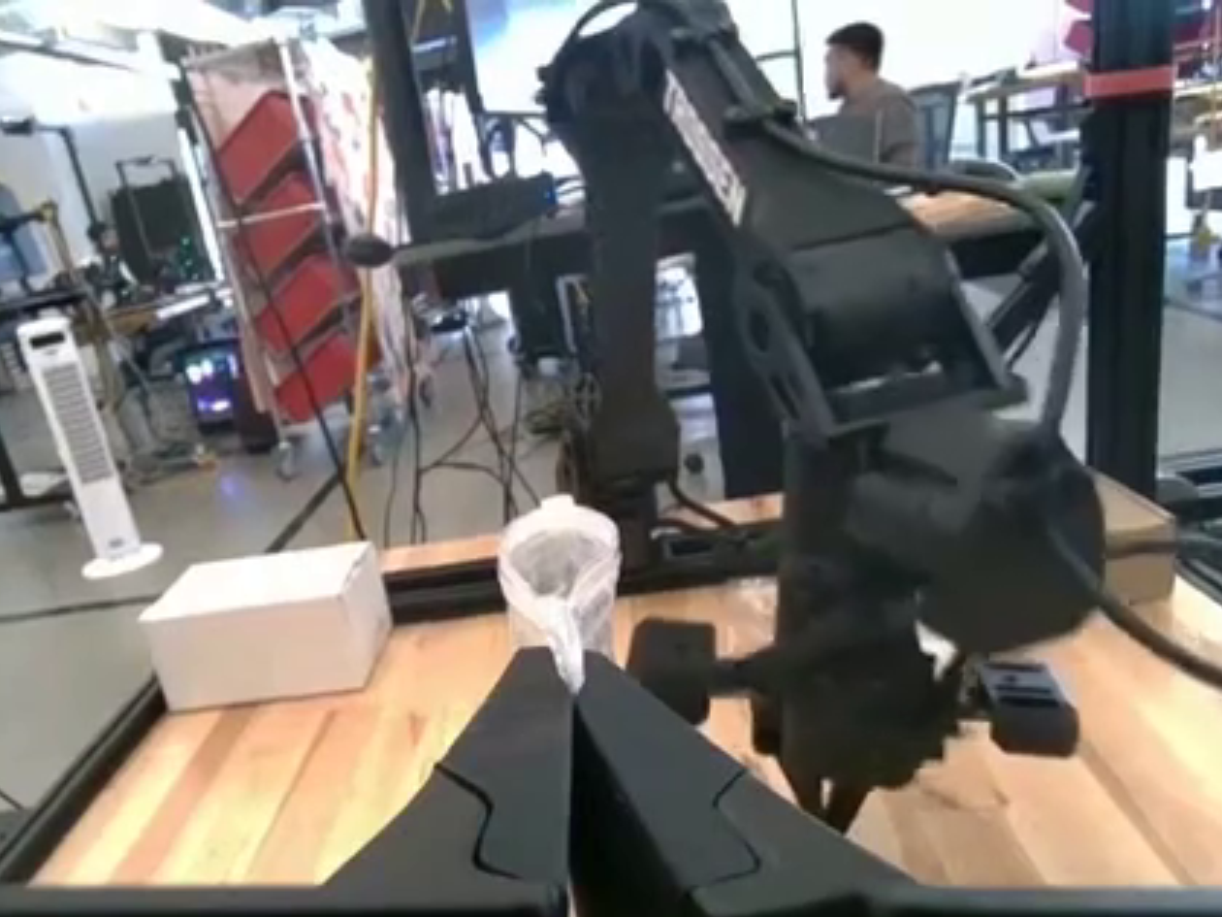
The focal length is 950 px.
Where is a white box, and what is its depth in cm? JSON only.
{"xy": [266, 627], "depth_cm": 68.0}
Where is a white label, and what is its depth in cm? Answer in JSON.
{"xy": [720, 173], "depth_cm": 39.9}
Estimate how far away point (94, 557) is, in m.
3.513
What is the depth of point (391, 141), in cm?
111.1
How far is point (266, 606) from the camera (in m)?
0.674
